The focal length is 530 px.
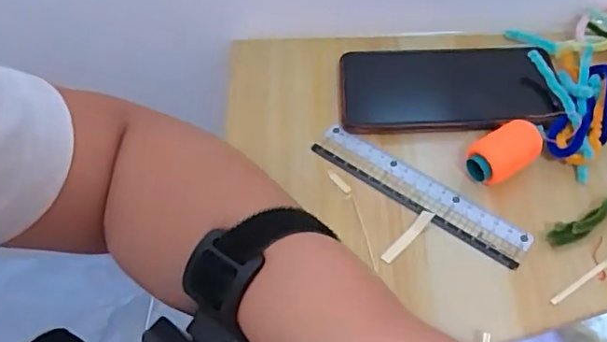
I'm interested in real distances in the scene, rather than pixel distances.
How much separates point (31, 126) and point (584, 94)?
338 millimetres

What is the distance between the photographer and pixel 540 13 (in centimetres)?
44.6

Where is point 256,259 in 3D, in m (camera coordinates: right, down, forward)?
(-0.019, 0.038, 0.235)

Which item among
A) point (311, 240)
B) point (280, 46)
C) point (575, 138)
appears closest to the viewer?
point (311, 240)

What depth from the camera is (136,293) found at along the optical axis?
3.679ft

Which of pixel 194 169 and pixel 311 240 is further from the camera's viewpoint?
pixel 194 169

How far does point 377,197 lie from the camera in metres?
0.35

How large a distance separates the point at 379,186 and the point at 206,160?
120mm

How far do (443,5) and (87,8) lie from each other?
0.32 m

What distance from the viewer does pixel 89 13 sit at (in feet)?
1.70

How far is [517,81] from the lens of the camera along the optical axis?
0.41m

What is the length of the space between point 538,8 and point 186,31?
0.32 metres

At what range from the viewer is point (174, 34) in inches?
20.52

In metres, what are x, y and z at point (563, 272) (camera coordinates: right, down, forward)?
(0.159, 0.062, 0.304)

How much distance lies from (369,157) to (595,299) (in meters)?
0.17

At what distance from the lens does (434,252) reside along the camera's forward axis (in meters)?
0.32

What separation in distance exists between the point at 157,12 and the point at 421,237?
1.065 ft

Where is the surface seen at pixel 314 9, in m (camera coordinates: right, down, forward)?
(0.012, -0.137, 0.457)

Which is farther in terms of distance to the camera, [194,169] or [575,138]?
[575,138]

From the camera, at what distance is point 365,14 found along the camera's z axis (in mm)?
456

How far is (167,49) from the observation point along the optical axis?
0.54m

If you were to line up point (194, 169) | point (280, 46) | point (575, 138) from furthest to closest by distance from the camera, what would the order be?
point (280, 46)
point (575, 138)
point (194, 169)
